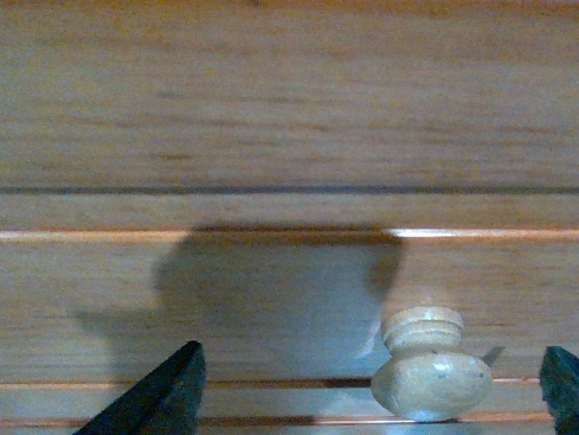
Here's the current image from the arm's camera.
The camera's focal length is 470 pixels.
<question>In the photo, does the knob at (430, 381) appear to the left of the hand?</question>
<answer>No</answer>
